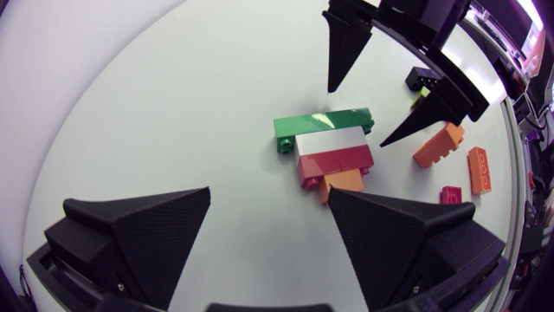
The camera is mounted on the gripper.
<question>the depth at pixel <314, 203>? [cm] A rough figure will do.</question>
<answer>17</answer>
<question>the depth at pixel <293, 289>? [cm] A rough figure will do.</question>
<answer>13</answer>
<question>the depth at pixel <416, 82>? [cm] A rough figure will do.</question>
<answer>21</answer>
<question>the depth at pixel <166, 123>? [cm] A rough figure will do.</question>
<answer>22</answer>
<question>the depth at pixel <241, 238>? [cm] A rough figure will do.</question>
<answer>16</answer>
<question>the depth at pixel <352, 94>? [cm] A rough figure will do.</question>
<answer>22</answer>
